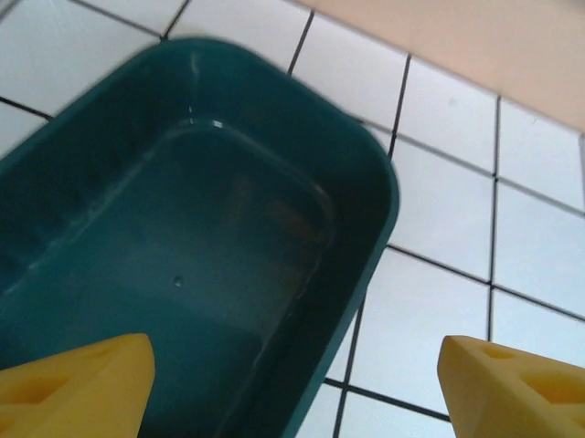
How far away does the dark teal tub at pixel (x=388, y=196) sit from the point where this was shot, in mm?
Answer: Roughly 206mm.
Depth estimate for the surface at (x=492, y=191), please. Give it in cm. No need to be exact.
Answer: Its depth is about 31cm.
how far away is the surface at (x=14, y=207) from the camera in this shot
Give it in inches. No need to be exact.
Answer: 7in or so.
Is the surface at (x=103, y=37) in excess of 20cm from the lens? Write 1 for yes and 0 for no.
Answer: 1
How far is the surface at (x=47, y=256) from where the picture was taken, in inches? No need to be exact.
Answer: Around 8in.
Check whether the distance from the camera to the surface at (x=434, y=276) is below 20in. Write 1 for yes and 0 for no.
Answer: 1
